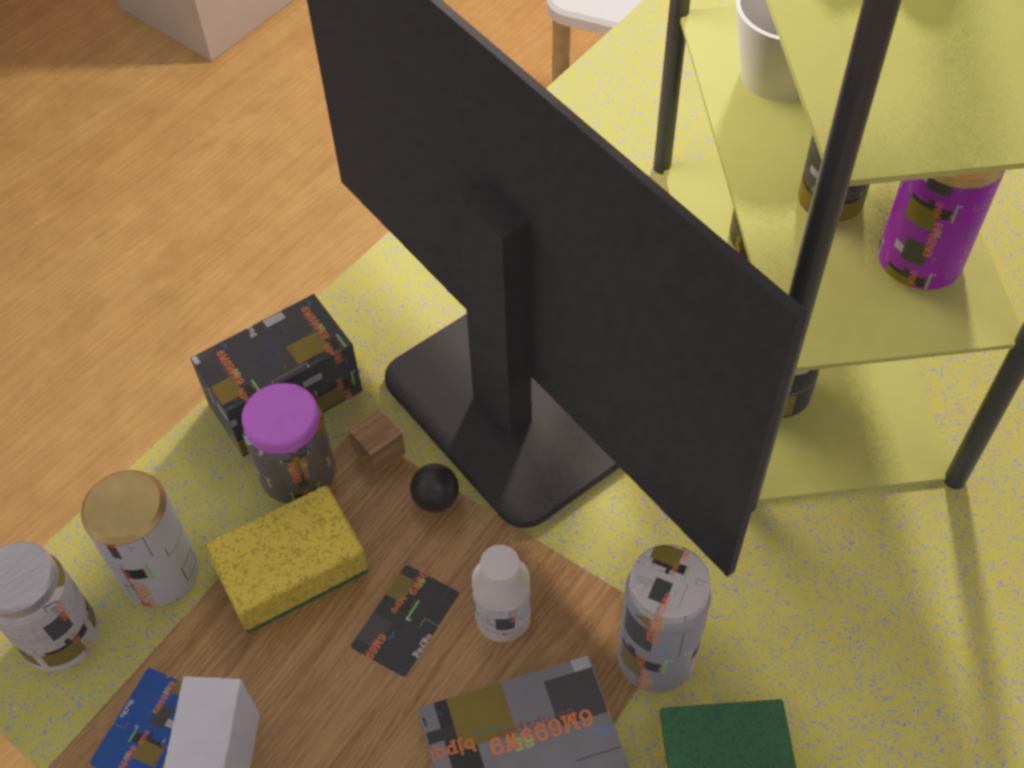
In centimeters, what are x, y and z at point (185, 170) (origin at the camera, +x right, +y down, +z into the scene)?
(-60.6, -39.7, 236.0)

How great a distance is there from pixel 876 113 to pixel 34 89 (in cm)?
208.8

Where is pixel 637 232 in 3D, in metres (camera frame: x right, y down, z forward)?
(0.080, -0.096, 0.806)

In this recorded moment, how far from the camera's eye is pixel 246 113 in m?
2.441

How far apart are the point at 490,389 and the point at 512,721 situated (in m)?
0.288

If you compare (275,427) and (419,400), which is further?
(419,400)

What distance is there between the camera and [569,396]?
104.7 centimetres

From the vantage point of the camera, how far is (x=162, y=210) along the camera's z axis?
2.305 meters

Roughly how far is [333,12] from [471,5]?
1.661m

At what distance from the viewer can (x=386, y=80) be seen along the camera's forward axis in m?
1.002

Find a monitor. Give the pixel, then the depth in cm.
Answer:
(554, 283), 95.1 cm

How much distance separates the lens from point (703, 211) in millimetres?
1295

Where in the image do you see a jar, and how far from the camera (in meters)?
(43, 608), 0.959 meters

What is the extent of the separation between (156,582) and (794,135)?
64.6cm

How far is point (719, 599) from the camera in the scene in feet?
3.477

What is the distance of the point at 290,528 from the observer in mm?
1058

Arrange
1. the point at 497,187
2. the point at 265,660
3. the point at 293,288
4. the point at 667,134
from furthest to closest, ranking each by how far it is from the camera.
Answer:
1. the point at 293,288
2. the point at 667,134
3. the point at 265,660
4. the point at 497,187

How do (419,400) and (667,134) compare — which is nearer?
(419,400)

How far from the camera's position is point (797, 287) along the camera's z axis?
2.789 feet
